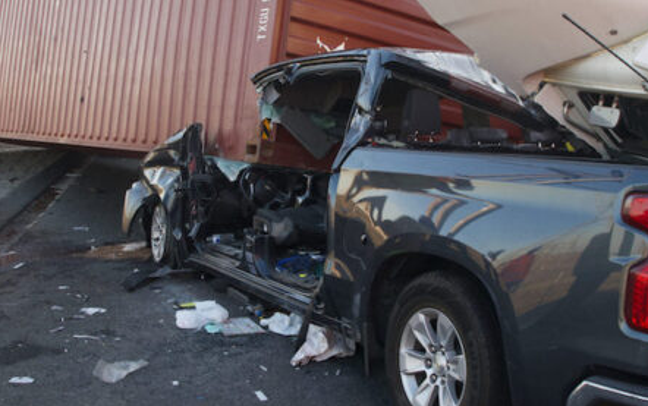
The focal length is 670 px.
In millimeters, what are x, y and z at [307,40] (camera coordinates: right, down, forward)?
(-146, -1434, 5837)

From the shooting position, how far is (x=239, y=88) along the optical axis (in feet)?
19.7

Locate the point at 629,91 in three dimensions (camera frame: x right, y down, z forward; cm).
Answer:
(146, -53, 309)

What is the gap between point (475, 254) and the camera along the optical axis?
8.20ft

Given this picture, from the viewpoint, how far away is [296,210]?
472 centimetres

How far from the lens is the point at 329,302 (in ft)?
11.4

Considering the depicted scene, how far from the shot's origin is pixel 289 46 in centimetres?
573

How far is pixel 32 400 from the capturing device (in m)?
3.36

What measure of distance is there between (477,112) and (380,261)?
122 cm

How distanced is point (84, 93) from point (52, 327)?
17.9 feet

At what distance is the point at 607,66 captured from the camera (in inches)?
123

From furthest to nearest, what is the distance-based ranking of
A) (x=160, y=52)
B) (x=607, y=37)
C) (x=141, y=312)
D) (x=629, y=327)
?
1. (x=160, y=52)
2. (x=141, y=312)
3. (x=607, y=37)
4. (x=629, y=327)

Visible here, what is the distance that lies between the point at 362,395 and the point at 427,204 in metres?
1.16

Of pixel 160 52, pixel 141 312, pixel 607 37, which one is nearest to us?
pixel 607 37

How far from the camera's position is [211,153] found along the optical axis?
6260 mm

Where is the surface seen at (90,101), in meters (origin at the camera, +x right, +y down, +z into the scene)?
(-3.08, -1.35, 8.99)

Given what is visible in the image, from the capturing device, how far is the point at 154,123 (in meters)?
7.52

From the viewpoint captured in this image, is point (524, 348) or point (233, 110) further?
point (233, 110)

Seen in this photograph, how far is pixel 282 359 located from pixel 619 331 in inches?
88.1

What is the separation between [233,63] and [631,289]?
4802 millimetres

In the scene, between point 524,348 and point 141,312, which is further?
point 141,312

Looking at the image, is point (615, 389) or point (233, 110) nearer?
point (615, 389)

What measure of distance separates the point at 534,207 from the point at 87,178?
11519 mm
